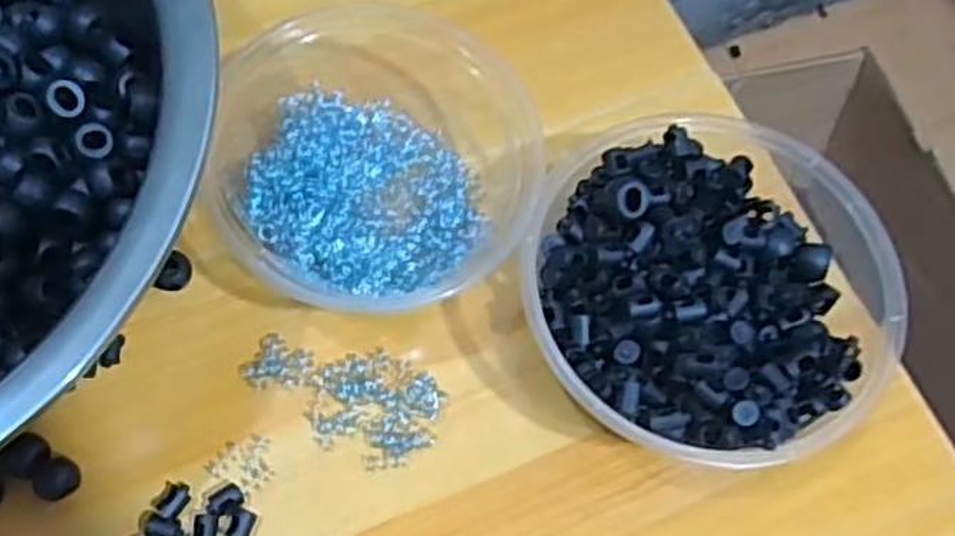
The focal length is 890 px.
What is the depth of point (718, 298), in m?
0.336
